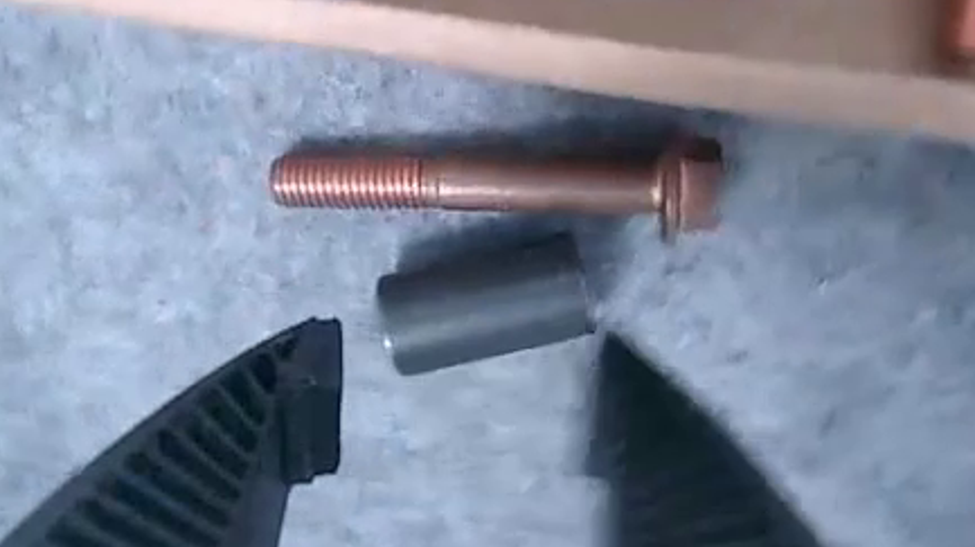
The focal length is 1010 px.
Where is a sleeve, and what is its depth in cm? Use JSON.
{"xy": [485, 300], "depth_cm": 16.4}
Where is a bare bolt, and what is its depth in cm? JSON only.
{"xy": [485, 185], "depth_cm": 16.8}
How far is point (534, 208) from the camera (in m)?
0.169
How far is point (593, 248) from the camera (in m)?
0.177
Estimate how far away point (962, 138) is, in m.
0.104
